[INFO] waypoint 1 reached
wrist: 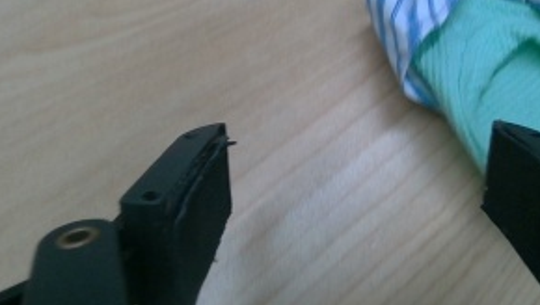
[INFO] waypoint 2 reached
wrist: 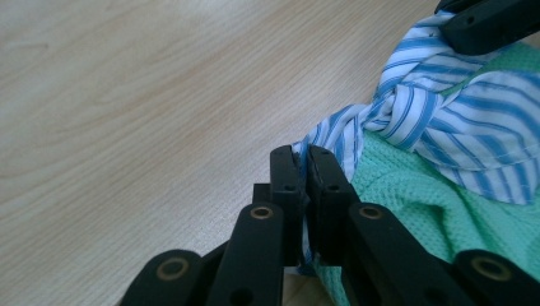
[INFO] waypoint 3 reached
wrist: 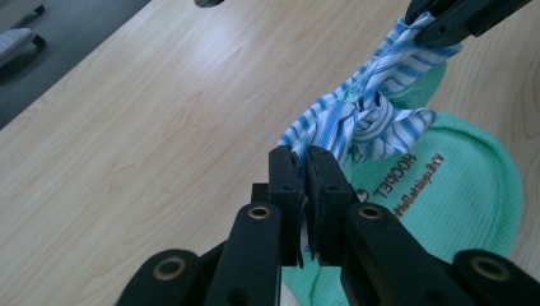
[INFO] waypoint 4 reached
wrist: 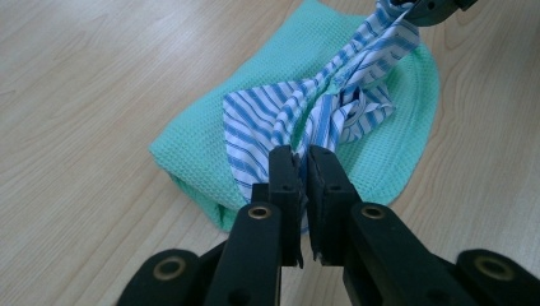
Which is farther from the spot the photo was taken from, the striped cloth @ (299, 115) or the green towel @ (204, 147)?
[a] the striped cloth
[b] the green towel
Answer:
a
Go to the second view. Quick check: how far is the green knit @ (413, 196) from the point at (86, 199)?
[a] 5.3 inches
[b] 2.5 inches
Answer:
a
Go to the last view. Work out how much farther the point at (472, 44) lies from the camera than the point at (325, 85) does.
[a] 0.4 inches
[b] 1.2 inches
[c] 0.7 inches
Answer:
b
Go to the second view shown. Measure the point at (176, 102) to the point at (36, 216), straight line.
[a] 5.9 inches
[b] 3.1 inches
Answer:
b
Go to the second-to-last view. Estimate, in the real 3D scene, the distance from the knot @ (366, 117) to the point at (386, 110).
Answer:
0.5 inches
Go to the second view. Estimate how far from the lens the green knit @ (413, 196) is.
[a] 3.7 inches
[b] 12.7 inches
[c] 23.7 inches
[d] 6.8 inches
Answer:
a
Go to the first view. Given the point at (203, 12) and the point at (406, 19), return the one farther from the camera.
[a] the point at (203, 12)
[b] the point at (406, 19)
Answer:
a
